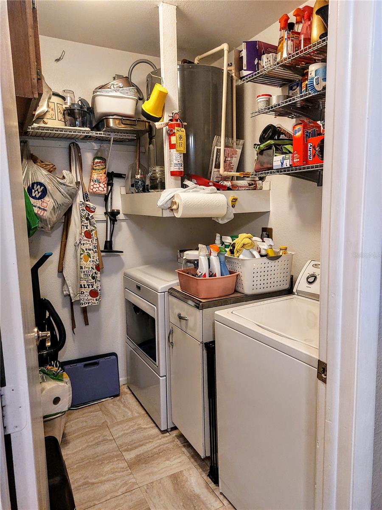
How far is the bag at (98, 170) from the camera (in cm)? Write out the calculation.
Edge pixels: (100, 146), (99, 194)
Real size ≈ 34.1 cm
Size in pixels = √((100 - 99)² + (194 - 146)²) = 48 px
Focal length ≈ 350 px
Distance = focal length × real size / size in pixels = 350 × 34.1 / 48 = 248.6 cm
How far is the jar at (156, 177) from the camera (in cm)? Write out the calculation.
Edge pixels: (156, 165), (156, 191)
Real size ≈ 16.4 cm
Size in pixels = 191 - 165 = 26 px
Distance = focal length × real size / size in pixels = 350 × 16.4 / 26 = 220.8 cm
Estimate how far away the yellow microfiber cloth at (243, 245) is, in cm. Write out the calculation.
Edge pixels: (239, 234), (239, 256)
Real size ≈ 12.1 cm
Size in pixels = 256 - 234 = 22 px
Distance = focal length × real size / size in pixels = 350 × 12.1 / 22 = 192.5 cm
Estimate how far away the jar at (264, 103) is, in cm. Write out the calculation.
Edge pixels: (263, 93), (263, 109)
Real size ≈ 8.8 cm
Size in pixels = 109 - 93 = 16 px
Distance = focal length × real size / size in pixels = 350 × 8.8 / 16 = 192.5 cm
